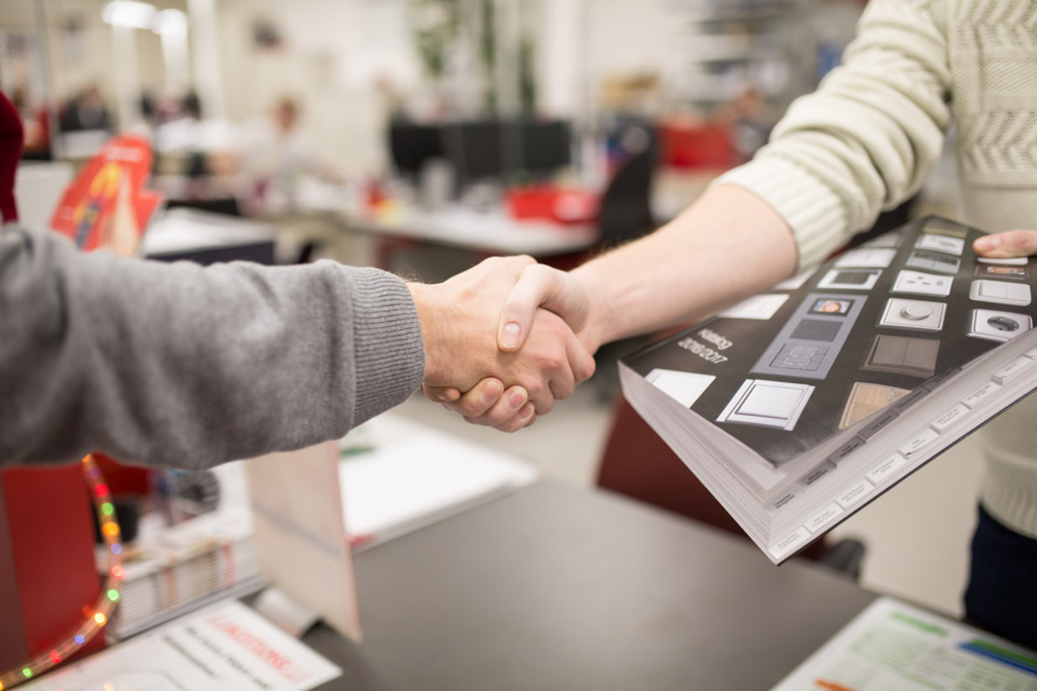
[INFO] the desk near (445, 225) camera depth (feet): 13
